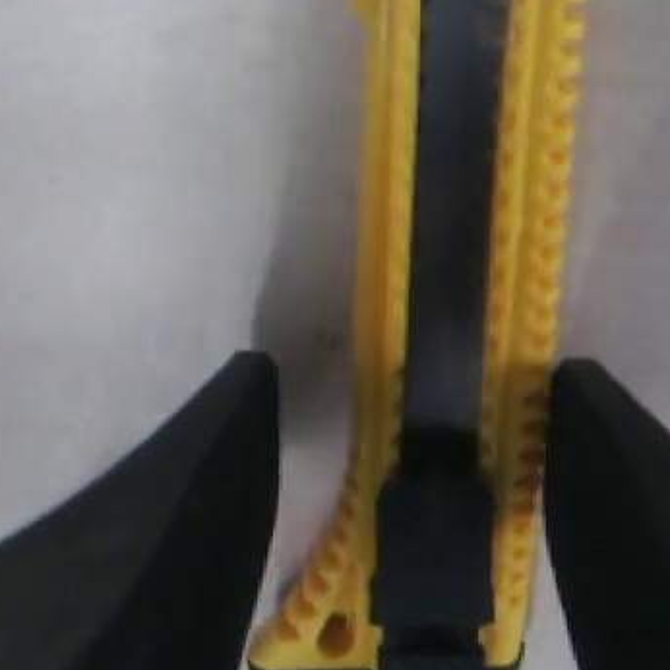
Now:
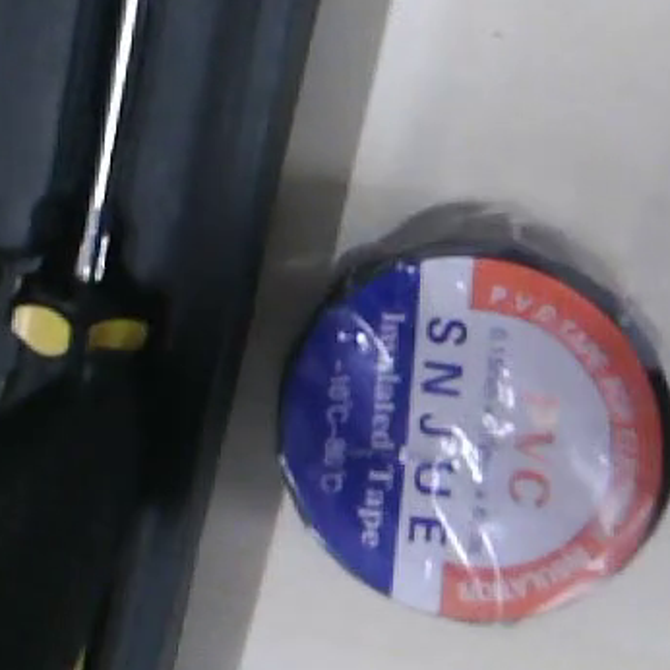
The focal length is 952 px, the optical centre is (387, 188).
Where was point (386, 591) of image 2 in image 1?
out of view
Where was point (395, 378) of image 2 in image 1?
out of view
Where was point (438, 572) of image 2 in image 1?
out of view
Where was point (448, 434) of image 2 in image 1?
out of view
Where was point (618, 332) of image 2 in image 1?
out of view
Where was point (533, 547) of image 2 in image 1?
out of view
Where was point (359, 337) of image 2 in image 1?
out of view
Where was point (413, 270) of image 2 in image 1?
out of view
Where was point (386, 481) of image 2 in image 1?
out of view
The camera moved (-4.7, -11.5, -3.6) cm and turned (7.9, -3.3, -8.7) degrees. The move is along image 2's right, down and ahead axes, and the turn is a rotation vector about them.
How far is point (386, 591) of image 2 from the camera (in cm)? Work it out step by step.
Match in image 1: out of view, so can't triangulate
Estimated depth ≈ 12.1 cm
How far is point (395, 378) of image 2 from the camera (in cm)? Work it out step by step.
Match in image 1: out of view, so can't triangulate
Estimated depth ≈ 11.7 cm
